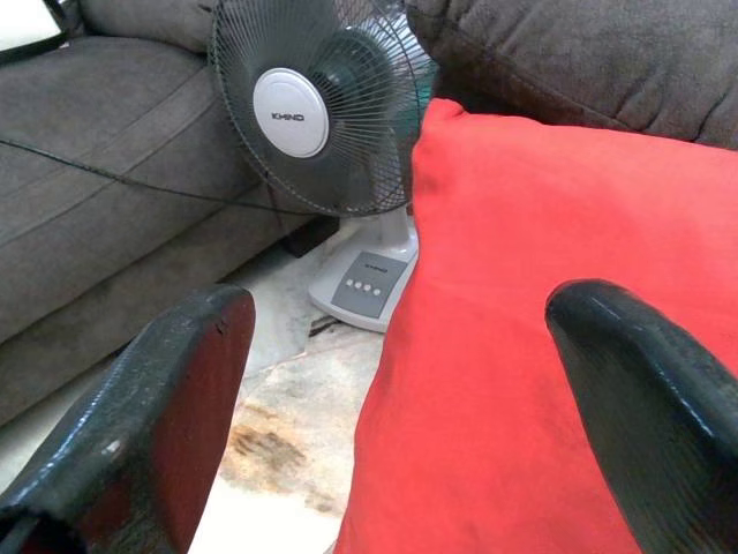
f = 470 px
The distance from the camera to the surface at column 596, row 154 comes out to 241 mm.
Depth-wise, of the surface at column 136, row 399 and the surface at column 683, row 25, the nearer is the surface at column 136, row 399.
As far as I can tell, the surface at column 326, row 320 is 823 mm from the camera.
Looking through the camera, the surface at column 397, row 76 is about 512 mm away.
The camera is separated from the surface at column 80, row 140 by 579 mm.
